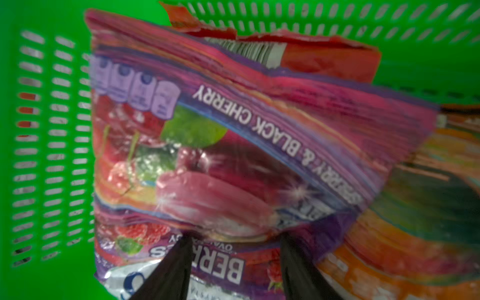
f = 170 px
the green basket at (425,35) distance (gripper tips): 5 inches
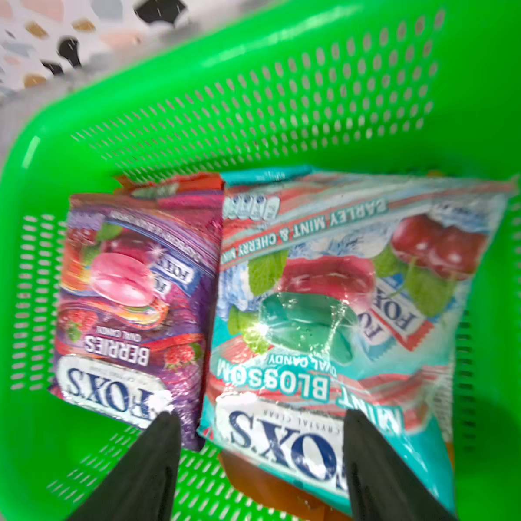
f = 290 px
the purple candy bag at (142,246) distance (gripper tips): 5 inches
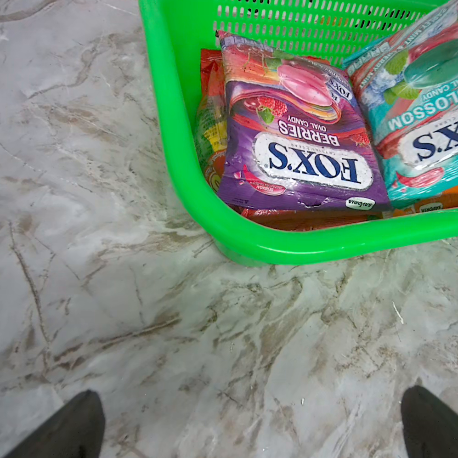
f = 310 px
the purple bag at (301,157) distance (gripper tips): 6 inches
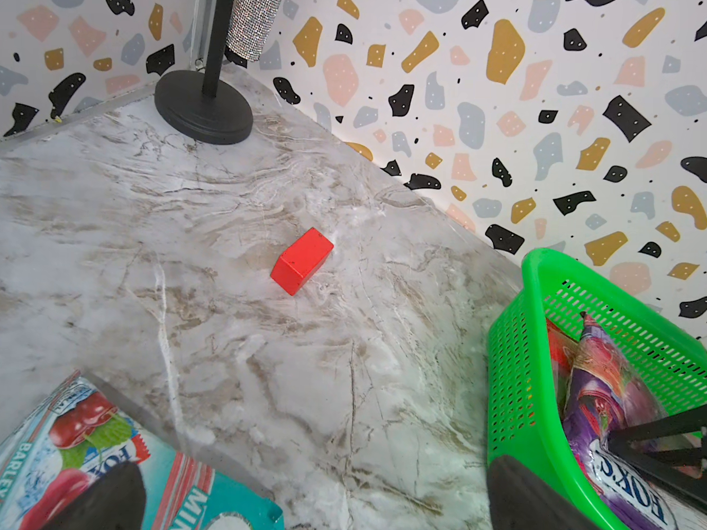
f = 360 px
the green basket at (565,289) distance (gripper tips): 15 inches
